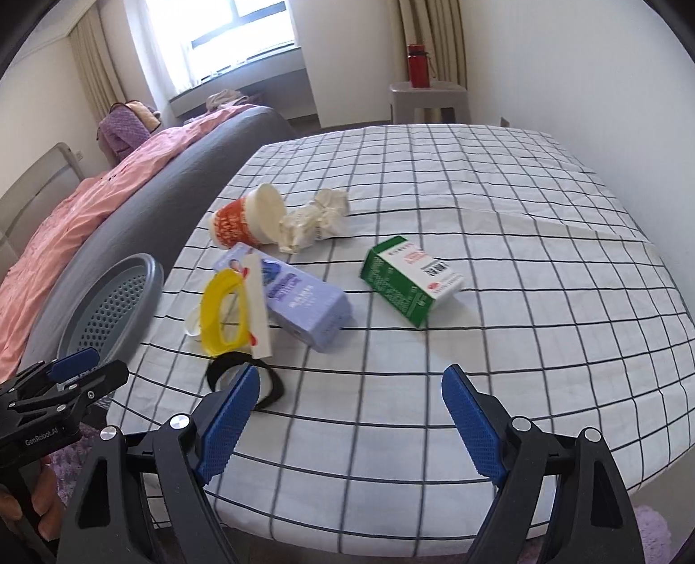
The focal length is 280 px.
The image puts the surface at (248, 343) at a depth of 20 cm.
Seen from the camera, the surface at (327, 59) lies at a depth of 144 cm.
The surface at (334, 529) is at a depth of 12 cm.
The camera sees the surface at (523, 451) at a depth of 5 cm.
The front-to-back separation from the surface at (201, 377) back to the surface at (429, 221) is 8 cm.
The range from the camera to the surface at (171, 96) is 180 cm.
